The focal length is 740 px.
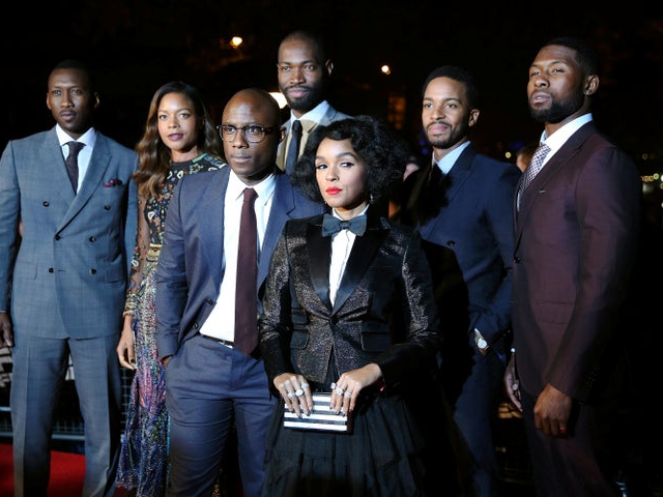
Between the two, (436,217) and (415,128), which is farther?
(415,128)

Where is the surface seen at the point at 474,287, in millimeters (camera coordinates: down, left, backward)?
(186, -688, -3578)

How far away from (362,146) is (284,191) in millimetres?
602

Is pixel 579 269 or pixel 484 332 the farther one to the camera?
pixel 484 332

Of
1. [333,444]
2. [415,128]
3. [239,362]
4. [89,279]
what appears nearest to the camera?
[333,444]

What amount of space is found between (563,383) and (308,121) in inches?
85.3

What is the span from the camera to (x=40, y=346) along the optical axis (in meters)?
4.08

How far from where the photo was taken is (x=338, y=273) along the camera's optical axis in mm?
2910

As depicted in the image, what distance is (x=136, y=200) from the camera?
4310 mm

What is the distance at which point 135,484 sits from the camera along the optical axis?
420cm

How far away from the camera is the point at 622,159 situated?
2819 mm

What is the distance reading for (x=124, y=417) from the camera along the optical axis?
621 cm

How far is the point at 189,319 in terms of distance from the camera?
3.41 metres

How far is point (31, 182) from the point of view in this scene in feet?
13.5

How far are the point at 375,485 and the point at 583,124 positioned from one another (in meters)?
1.66

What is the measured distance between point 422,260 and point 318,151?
23.7 inches

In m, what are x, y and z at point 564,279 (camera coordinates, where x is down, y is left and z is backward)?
(0.12, -0.90, -2.89)

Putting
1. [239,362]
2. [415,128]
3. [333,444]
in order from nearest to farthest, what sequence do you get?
[333,444], [239,362], [415,128]

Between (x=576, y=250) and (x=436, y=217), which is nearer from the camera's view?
(x=576, y=250)

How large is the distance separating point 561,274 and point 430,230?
879mm

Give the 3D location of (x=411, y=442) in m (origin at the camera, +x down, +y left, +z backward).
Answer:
(0.72, -0.30, -2.77)

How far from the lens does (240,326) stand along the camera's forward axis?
3265mm

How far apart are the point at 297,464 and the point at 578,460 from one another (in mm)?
1083
